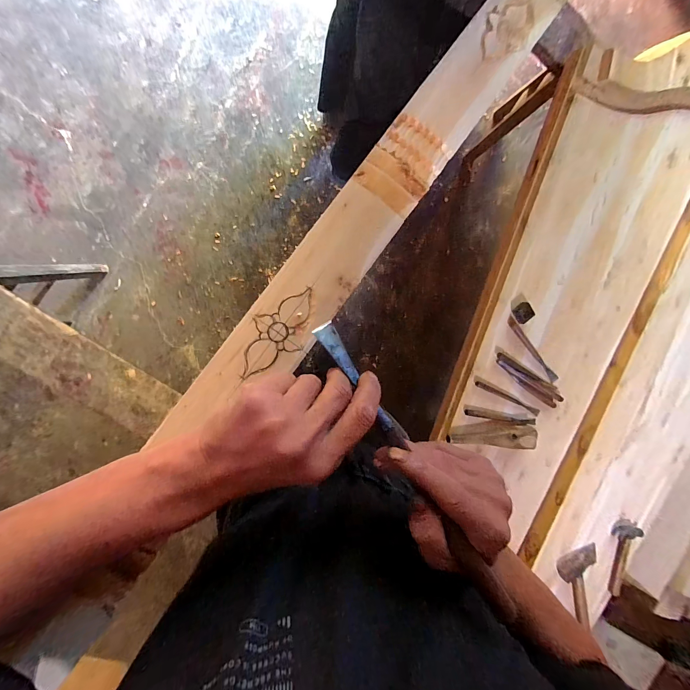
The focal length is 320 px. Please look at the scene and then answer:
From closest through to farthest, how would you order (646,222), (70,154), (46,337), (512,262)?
(46,337), (512,262), (646,222), (70,154)

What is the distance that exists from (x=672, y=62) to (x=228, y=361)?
1.579 meters

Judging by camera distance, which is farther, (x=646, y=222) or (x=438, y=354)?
(x=438, y=354)

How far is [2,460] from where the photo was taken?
4.091 feet

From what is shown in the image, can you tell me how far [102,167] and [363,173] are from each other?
55.41 inches

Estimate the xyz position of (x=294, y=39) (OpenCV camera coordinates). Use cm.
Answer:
(-21.9, -130.5, 129.9)

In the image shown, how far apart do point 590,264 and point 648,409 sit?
0.599 metres

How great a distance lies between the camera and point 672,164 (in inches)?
40.04

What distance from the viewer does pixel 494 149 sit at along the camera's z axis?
154.1cm

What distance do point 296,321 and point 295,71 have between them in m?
1.531

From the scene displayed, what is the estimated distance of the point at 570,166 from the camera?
3.042 ft

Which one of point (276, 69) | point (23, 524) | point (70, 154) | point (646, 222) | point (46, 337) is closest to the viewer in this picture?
point (23, 524)

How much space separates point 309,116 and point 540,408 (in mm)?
1443

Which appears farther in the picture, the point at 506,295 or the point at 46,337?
the point at 506,295

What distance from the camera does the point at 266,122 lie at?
4.228 feet

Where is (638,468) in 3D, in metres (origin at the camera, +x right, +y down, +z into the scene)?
(1.068, 0.448, 1.191)

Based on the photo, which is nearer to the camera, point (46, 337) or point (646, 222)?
point (46, 337)

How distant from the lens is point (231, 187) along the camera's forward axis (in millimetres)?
1273

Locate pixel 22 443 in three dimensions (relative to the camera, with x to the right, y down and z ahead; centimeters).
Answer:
(-132.2, 40.2, 126.8)

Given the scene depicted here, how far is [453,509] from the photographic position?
9.37 inches

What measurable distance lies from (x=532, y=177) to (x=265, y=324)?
40.92 inches

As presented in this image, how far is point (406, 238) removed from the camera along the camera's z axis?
1459 millimetres

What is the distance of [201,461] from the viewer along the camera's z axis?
0.229 meters
